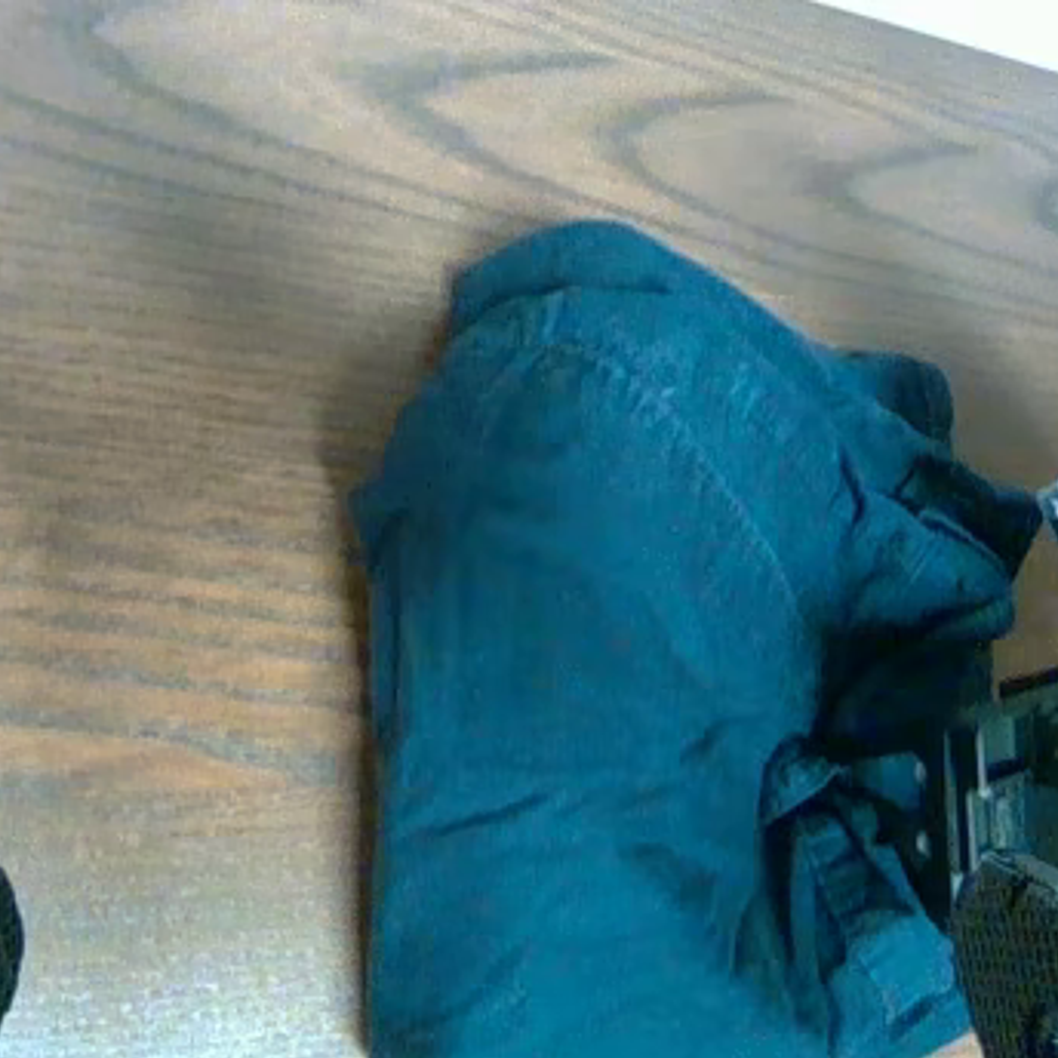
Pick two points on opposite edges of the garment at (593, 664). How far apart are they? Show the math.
Actual span ≈ 19.0 cm
Endpoints: (373, 664), (982, 664)
Span in the image = 982 - 373 = 609 px
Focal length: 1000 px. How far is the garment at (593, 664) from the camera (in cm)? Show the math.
Depth = focal length × actual span / span in the image = 1000 × 19.0 / 609 = 31.2 cm
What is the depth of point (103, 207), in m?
0.32
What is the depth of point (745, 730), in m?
0.31
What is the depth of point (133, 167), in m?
0.32
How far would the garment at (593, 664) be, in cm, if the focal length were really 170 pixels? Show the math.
Depth = focal length × actual span / span in the image = 170 × 19.0 / 609 = 5.3 cm
